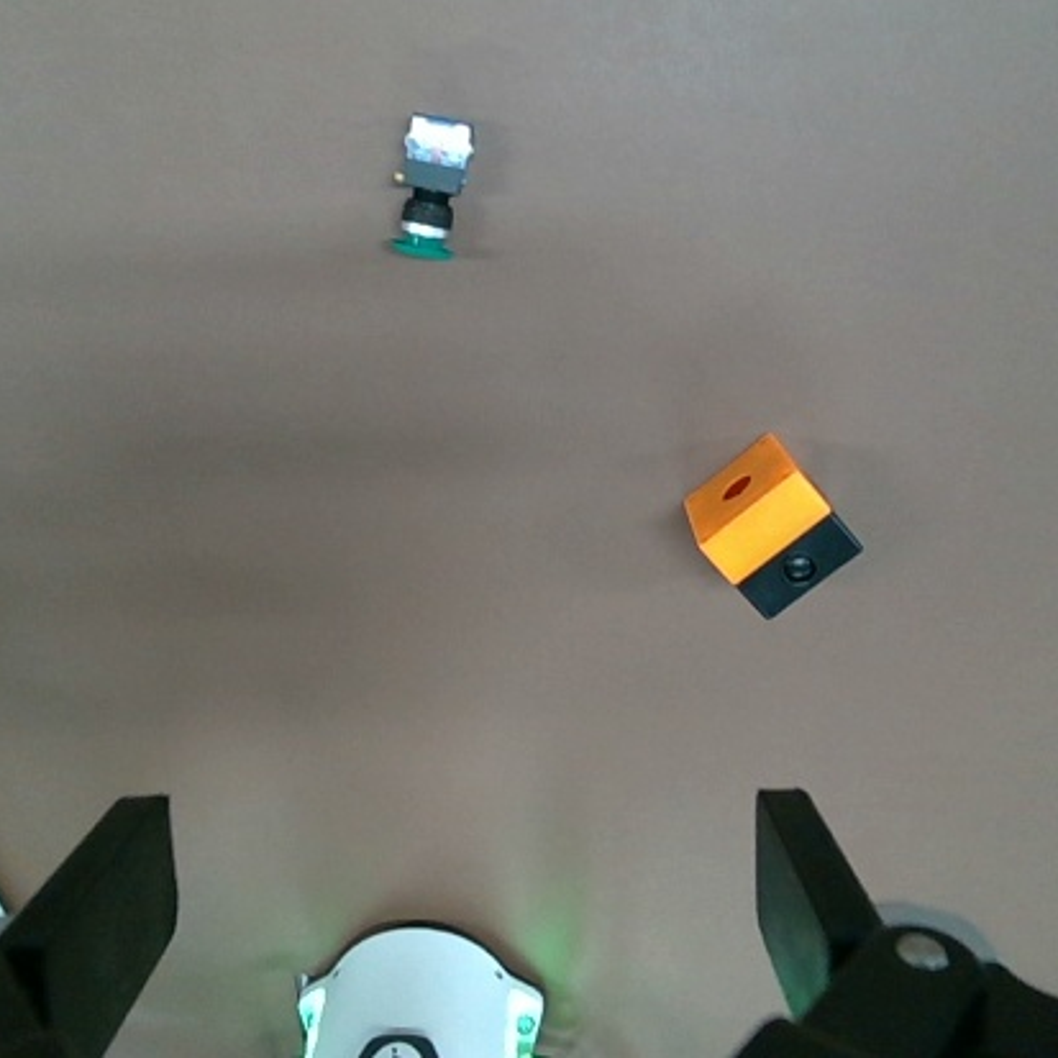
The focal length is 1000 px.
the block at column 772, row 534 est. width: 71 millimeters
